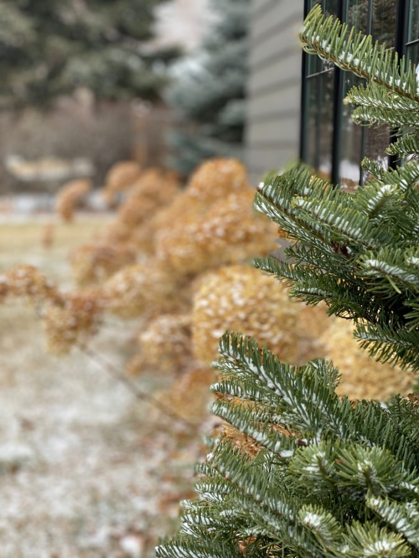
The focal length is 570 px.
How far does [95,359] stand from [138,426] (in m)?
0.88

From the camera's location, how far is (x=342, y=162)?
132cm

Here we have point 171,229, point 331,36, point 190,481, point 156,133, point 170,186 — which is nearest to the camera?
point 331,36

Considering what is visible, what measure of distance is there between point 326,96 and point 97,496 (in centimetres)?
212

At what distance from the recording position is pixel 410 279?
62 centimetres

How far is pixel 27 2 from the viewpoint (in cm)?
1196

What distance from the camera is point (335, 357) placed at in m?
1.55

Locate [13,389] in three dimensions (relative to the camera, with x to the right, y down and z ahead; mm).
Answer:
(-1294, 729, 3789)

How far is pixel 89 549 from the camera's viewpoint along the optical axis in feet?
7.70

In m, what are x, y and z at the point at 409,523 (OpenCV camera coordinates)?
(0.21, 0.25, 0.59)

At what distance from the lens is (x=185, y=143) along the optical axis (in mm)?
9609

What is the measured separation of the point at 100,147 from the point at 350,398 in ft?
35.7

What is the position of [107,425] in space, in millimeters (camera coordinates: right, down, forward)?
(-601, 867, 3379)

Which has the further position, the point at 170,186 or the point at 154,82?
the point at 154,82

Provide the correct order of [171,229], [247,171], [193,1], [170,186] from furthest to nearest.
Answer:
[193,1]
[247,171]
[170,186]
[171,229]

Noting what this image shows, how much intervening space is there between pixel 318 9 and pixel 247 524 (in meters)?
0.64

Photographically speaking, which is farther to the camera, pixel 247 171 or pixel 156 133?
pixel 156 133

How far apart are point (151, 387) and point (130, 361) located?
361 millimetres

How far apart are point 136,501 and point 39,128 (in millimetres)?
9930

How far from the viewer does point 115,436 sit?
326 centimetres

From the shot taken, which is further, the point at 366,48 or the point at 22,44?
the point at 22,44

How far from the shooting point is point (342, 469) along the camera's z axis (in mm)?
628

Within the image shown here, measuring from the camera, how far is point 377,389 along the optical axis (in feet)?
4.91
